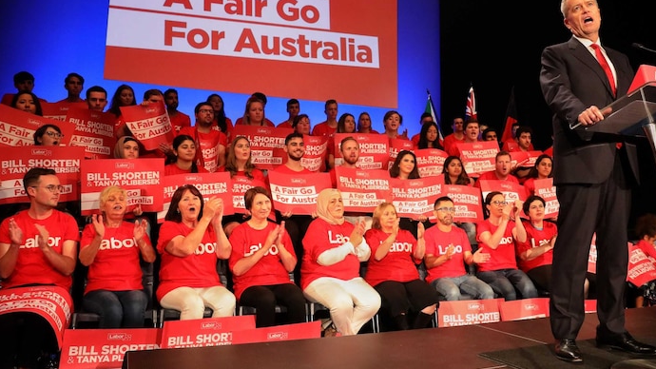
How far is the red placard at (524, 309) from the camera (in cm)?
392.6
